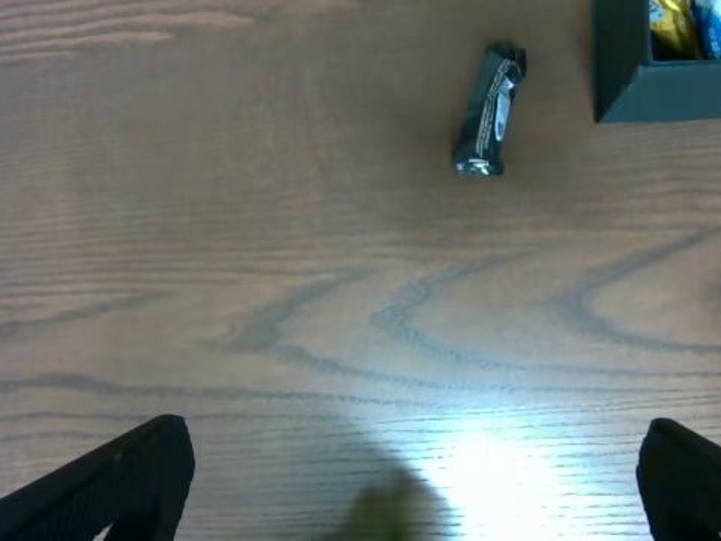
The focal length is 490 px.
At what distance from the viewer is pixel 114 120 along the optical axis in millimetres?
364

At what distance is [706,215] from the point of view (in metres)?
0.276

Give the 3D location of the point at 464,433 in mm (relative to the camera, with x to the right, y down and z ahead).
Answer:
(66, 103, 302)

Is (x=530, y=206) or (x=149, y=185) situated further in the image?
(x=149, y=185)

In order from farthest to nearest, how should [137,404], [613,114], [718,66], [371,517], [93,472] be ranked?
[137,404]
[371,517]
[613,114]
[718,66]
[93,472]

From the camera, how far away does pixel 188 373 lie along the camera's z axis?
0.343 metres

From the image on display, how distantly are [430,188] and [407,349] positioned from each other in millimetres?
105

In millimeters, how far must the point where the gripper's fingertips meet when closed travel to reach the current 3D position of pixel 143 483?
46

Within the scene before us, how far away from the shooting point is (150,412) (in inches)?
13.66

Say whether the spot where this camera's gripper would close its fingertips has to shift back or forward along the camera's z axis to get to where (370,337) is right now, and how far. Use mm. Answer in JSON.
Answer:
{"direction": "forward", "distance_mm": 222}

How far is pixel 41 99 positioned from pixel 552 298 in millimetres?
387

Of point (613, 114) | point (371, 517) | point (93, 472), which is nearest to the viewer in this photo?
point (93, 472)

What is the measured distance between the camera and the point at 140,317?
1.155ft

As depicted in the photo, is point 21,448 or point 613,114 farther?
point 21,448

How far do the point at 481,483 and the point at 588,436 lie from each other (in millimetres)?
72

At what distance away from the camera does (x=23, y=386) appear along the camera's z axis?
0.369 metres

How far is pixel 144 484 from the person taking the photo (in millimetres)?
85

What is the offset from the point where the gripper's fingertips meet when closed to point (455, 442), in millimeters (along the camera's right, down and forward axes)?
(51, 75, 208)

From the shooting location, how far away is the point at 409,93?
1.050 feet

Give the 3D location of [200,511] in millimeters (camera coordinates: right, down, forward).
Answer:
(-106, 161, 336)

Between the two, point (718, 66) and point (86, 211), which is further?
point (86, 211)

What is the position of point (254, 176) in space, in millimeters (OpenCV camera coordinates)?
(-70, -64, 340)

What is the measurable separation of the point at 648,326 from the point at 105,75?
16.00 inches

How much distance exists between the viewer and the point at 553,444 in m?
0.290

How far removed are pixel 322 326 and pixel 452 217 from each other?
0.364 ft

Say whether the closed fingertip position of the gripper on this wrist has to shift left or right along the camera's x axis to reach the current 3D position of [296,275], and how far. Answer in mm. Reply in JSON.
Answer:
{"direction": "left", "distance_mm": 50}

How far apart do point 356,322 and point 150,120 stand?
0.204 metres
